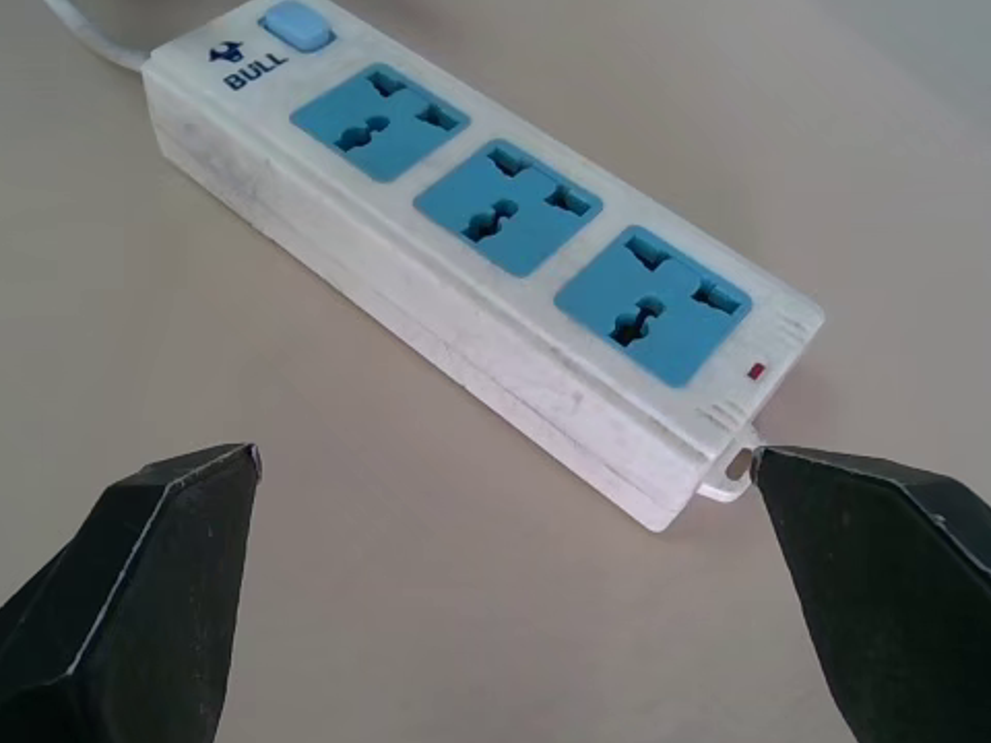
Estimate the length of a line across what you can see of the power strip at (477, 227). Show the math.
Physical size ≈ 6.7 cm
Opposite edges: (403, 339), (541, 133)
Size in pixels = √((541 − 403)² + (339 − 133)²) = 248 px
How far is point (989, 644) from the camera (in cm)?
6.4
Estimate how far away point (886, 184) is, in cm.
28.8
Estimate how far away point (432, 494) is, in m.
0.205
